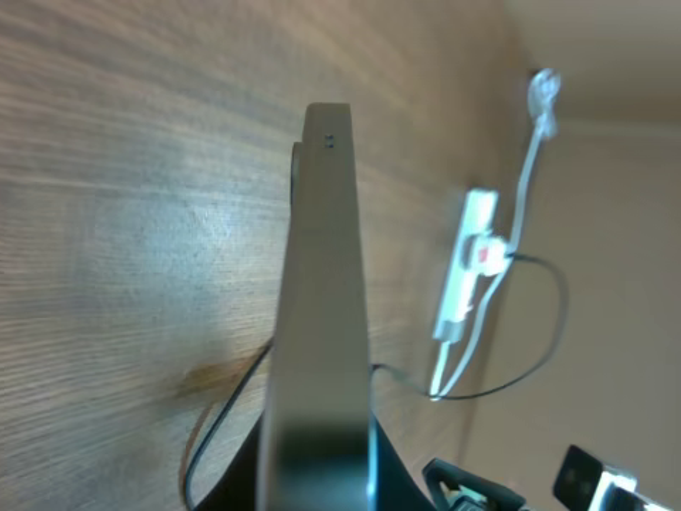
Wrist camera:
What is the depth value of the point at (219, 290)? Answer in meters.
around 0.257m

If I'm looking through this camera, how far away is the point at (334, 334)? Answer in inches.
around 2.9in

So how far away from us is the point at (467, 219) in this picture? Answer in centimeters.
around 59.9cm

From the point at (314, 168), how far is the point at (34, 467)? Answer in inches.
around 7.2in

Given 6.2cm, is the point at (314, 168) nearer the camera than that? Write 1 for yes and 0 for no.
0

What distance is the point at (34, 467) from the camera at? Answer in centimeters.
around 18.7cm

